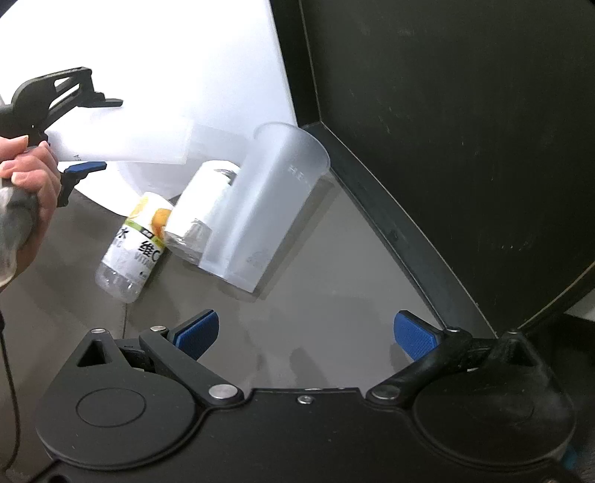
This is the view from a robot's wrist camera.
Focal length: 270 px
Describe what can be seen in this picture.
A black gripper with blue tips faces a grey surface with a labelled bottle, a whitish cylinder and a translucent cup, while a hand and another black tool come in from the left.
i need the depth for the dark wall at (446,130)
15.4 cm
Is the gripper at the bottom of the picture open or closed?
The gripper is open, with a wide gap between its blue-tipped fingers.
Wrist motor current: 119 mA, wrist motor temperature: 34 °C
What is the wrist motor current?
The wrist motor current is 119 mA.
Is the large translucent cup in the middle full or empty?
It looks empty.
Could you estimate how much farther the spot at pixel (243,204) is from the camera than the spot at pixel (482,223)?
8.2 cm
